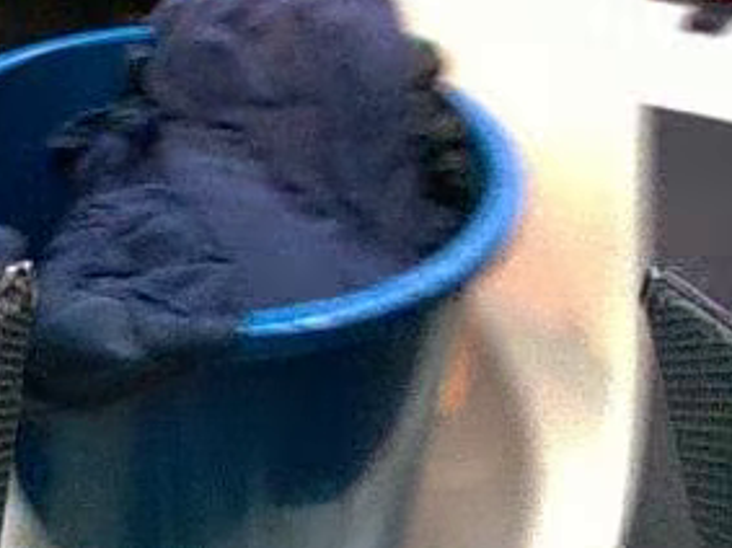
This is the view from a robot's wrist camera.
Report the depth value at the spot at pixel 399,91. 51.3 cm.
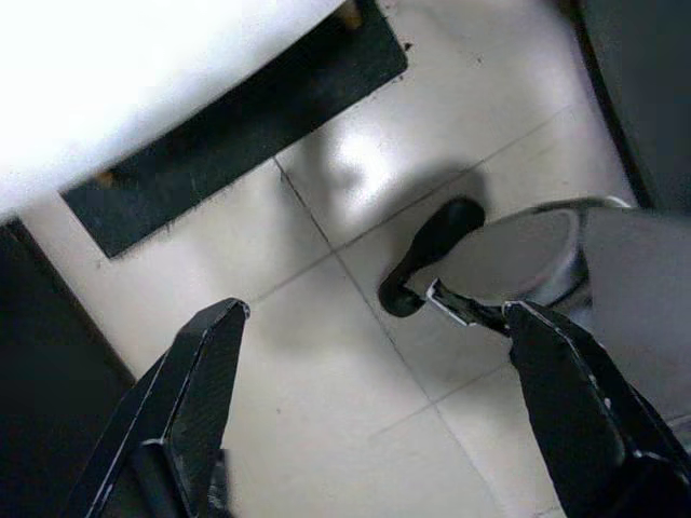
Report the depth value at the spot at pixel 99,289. 63.2 cm.
